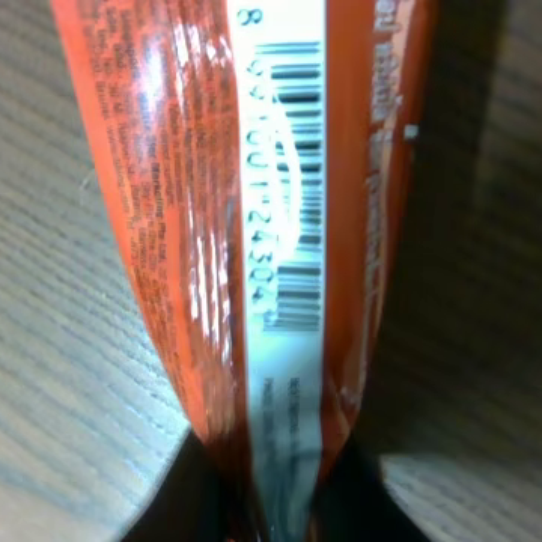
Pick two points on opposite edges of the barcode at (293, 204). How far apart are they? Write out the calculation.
Real size ≈ 3.5 cm
Edges: (290, 42), (296, 331)
Apparent size = √((296 − 290)² + (331 − 42)²) = 289 px
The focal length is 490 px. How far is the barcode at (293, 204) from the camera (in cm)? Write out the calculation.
Depth = focal length × real size / apparent size = 490 × 3.5 / 289 = 5.9 cm
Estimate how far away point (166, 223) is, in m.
0.066
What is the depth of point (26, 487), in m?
0.136
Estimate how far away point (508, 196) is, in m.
0.070
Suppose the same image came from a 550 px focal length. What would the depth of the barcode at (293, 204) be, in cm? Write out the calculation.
Depth = focal length × real size / apparent size = 550 × 3.5 / 289 = 6.7 cm
